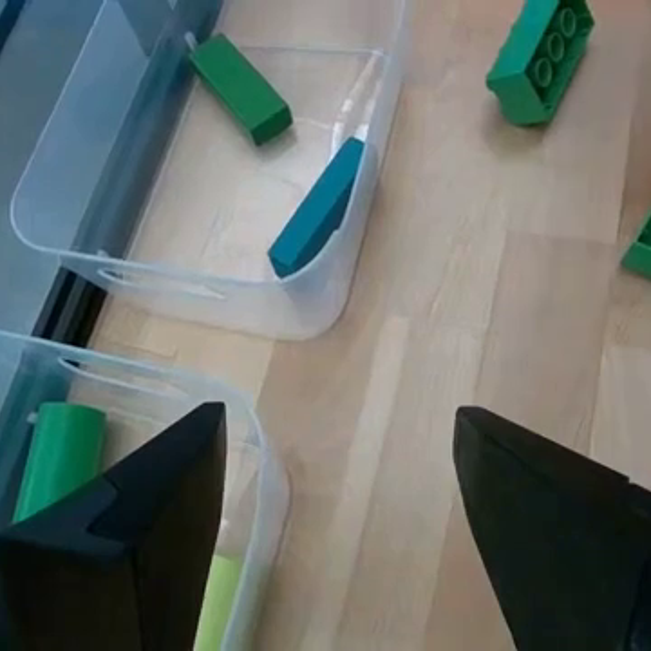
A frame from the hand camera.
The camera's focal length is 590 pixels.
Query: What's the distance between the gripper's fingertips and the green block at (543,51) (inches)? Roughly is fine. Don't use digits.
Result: ten inches
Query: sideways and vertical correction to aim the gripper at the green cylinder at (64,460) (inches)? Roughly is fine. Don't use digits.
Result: four inches to the left, three inches down
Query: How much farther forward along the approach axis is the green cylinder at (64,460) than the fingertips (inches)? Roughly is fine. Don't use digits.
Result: five inches
